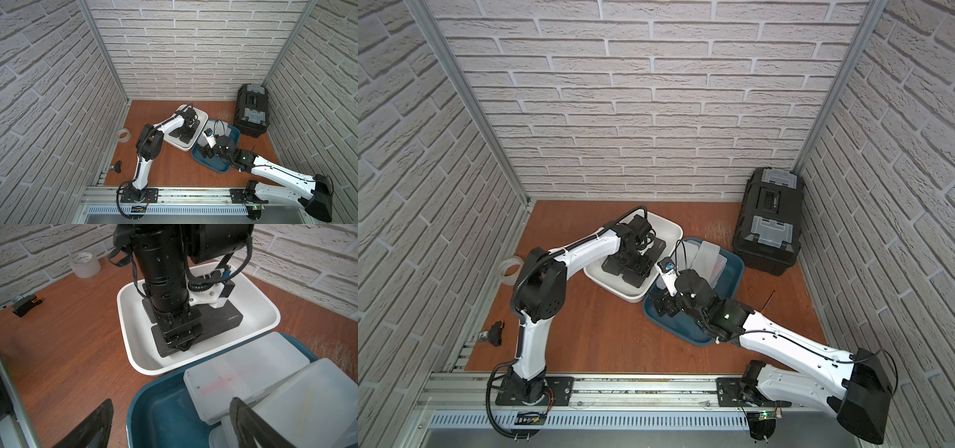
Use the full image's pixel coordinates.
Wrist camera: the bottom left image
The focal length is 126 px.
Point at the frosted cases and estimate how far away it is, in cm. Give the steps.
Pixel: (252, 367)
Edge pixels: (192, 400), (300, 351)
Size in pixels = sqrt((300 - 192)^2 + (400 - 351)^2) = 119 px
Actual size: about 19.7 cm
Distance = focal length * actual size / size in pixels = 126 * 19.7 / 119 = 20.9 cm
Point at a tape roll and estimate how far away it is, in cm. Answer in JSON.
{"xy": [84, 265], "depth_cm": 44.6}
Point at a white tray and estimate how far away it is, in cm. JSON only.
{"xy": [272, 321], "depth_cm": 28.9}
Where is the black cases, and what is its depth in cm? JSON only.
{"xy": [218, 321], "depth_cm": 28.7}
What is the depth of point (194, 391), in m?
0.189
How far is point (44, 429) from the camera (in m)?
0.238
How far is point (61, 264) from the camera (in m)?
0.516
